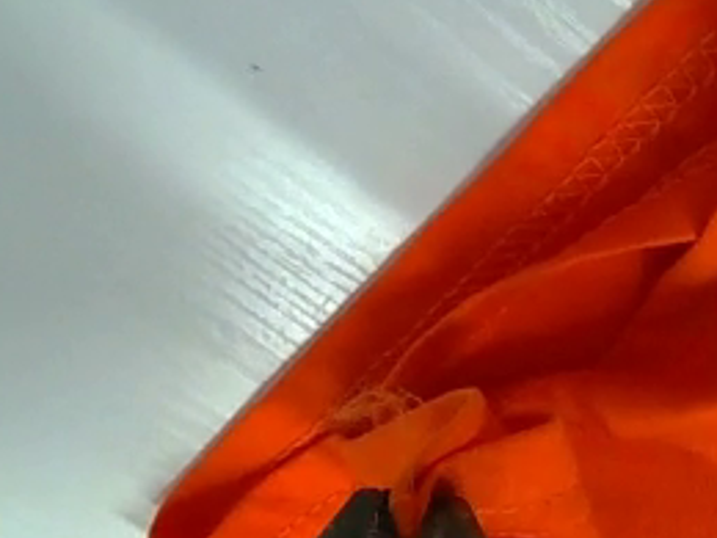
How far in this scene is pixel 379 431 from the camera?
18.3cm

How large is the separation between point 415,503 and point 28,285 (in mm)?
79

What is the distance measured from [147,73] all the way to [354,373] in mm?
61

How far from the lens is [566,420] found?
0.603 feet

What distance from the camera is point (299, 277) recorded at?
0.187 metres

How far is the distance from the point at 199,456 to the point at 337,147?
67 mm

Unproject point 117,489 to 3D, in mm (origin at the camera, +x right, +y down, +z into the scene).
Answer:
(-46, 43, 209)

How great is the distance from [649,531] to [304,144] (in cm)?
9.7

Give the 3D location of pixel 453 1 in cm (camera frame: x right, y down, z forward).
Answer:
(1.4, -3.9, 16.5)

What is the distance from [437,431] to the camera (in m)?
0.167

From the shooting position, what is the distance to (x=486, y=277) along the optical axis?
0.182m

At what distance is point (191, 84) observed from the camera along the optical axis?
6.75 inches

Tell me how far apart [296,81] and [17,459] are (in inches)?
3.58

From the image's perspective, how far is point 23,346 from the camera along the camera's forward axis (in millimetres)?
194

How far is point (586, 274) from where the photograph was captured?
0.580 ft

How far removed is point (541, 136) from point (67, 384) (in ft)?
0.310

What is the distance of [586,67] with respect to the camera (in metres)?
0.169

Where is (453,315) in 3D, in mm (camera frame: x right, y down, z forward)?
(16, 8, 179)
